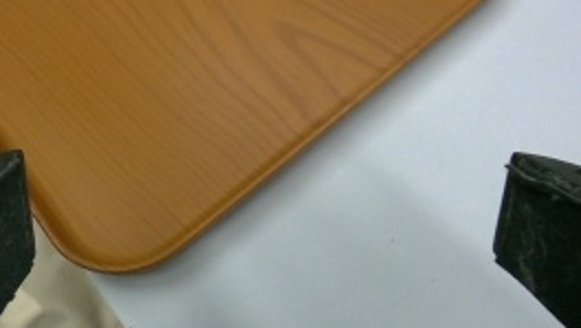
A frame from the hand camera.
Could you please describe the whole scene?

A brown wood-grain tray with a raised rim and a rounded corner fills much of the upper left of the view. It rests on a plain, pale whitish surface, with a small beige area visible at the lower left. The dark jaws of a gripper show at the left and right edges.

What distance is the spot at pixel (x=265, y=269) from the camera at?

7.3 inches.

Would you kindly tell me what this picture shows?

It shows part of a brown wood-patterned tray on a pale surface, seen between two dark gripper jaws.

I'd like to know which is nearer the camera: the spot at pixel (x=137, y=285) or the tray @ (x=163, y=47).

The spot at pixel (x=137, y=285).

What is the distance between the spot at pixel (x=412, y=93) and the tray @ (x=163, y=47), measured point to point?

4.7 inches.

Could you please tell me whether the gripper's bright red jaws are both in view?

Both are in view, but they're black, not red.

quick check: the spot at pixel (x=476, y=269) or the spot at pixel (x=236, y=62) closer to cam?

The spot at pixel (x=476, y=269).

